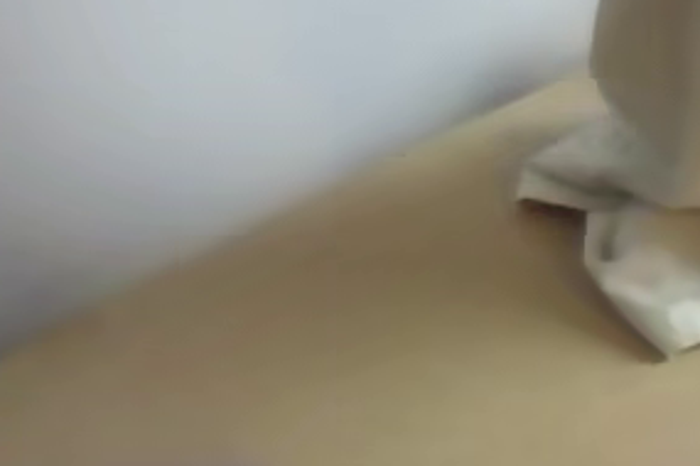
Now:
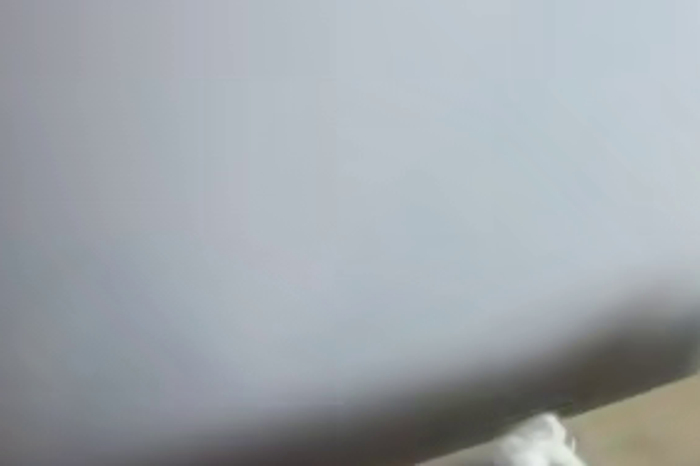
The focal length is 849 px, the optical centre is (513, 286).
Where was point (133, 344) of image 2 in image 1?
[37, 180]
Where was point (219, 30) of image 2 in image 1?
out of view
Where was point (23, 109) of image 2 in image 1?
out of view
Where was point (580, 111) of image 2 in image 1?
out of view
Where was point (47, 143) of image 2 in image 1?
out of view
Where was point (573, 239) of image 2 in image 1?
[415, 5]
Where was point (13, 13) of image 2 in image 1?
out of view
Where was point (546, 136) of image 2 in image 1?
out of view
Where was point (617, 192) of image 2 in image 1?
out of view
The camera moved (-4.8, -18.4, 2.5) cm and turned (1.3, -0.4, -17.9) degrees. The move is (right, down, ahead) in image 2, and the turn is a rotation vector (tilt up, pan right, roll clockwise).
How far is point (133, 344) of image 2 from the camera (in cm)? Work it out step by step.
Match in image 1: (37, 180)
Lens distortion: too large to triangulate
Depth ≈ 46.9 cm
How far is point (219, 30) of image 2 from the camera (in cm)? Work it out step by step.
Match in image 1: out of view, so can't triangulate
Depth ≈ 38.8 cm
